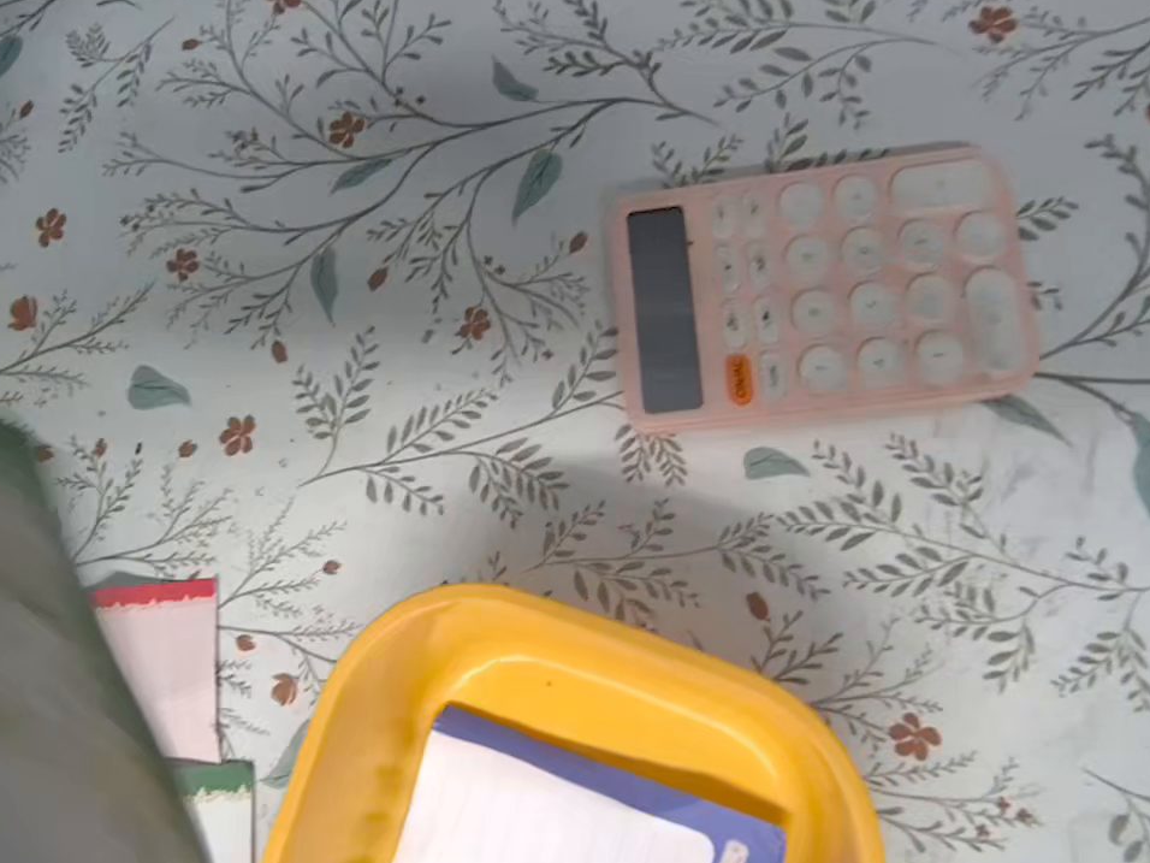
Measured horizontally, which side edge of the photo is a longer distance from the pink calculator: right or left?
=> Left
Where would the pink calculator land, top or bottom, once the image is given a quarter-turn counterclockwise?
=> Top
